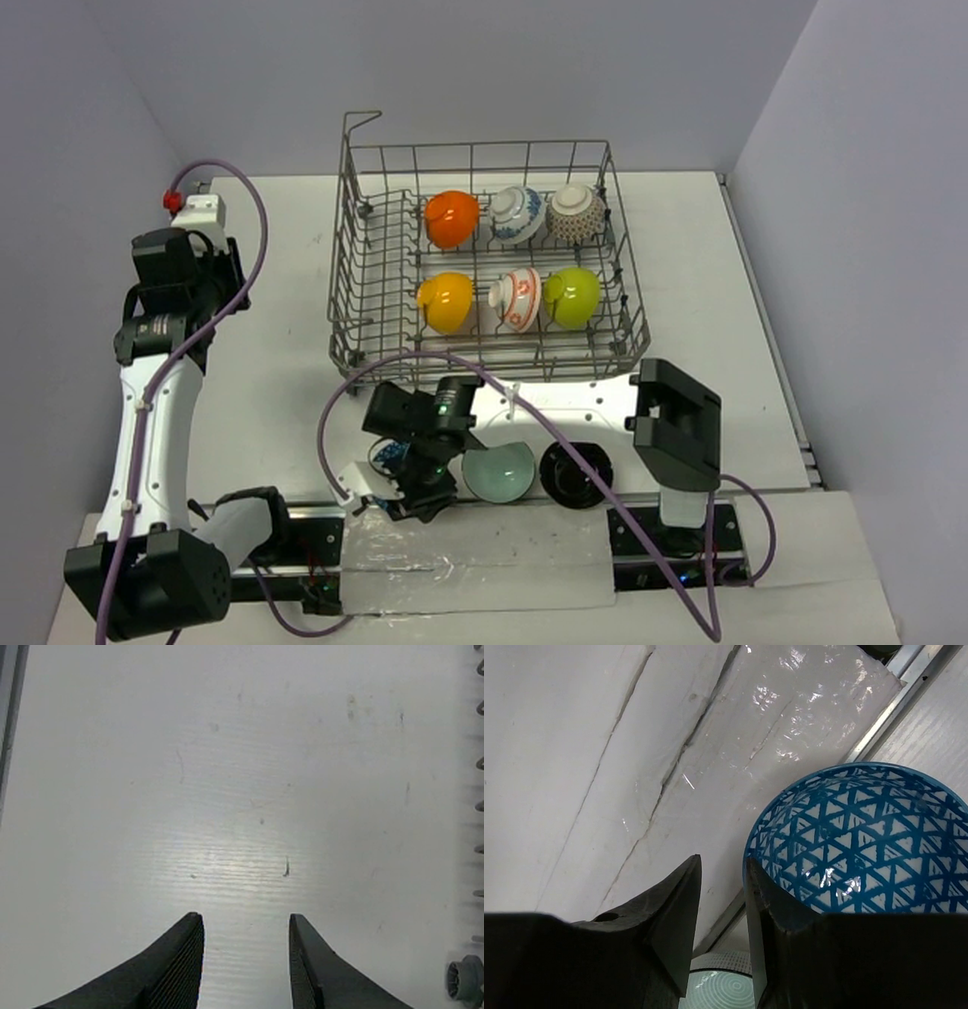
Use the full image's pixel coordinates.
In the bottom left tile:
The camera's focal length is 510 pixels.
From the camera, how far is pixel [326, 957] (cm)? Roughly 10.6 cm.
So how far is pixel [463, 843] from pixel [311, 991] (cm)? Estimated: 31.7 cm.
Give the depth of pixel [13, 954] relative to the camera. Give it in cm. 37.5 cm, roughly.
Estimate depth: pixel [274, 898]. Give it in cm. Estimated at 36.9 cm.
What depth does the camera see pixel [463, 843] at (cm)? Close to 36.8 cm.
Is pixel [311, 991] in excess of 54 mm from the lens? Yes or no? Yes
